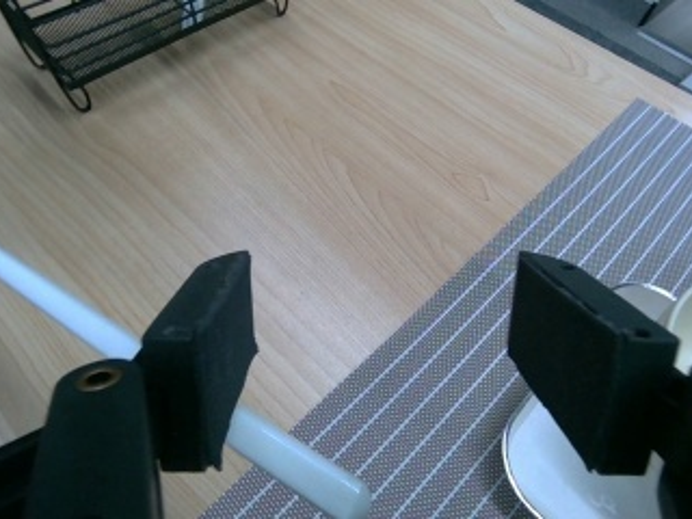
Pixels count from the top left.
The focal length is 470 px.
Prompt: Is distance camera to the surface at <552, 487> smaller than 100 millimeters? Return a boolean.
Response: false

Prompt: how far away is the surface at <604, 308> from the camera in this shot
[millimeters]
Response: 75 millimeters

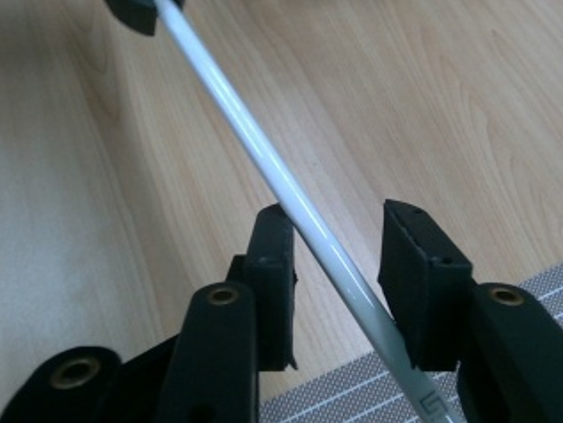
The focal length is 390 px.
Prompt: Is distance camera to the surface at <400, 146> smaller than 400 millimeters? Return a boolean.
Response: true

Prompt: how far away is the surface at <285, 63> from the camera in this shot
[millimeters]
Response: 276 millimeters

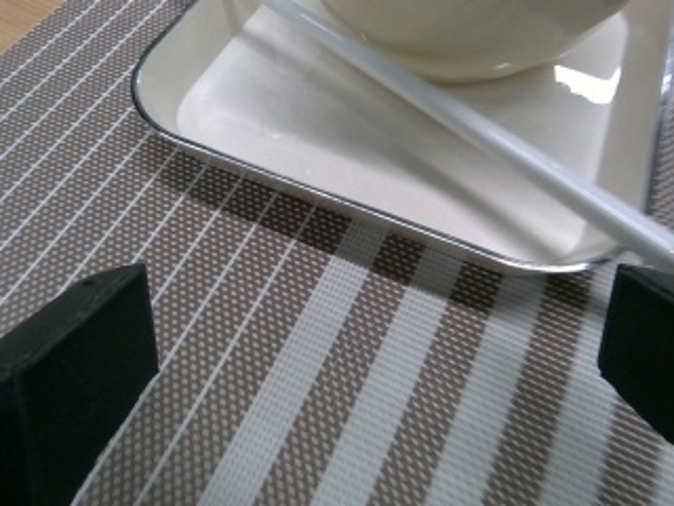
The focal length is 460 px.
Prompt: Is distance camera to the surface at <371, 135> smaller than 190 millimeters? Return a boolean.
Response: true

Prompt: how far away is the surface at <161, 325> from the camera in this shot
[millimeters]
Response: 121 millimeters

